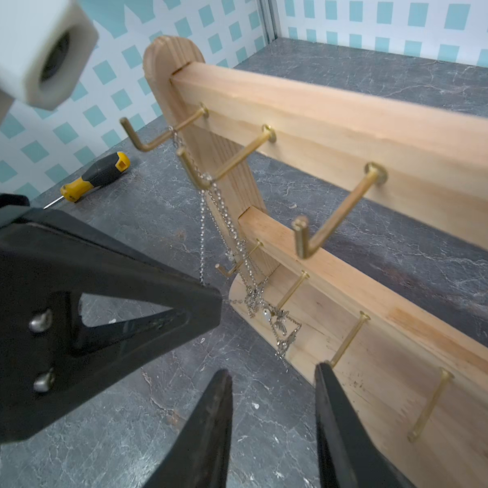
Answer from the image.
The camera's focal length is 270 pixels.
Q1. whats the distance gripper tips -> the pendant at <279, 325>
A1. 12.5 cm from the fingertips.

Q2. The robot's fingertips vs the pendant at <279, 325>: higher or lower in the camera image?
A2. The robot's fingertips are lower in the camera image.

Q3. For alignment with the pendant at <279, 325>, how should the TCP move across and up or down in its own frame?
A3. The gripper should go 0.6 cm to the right and 7.0 cm down.

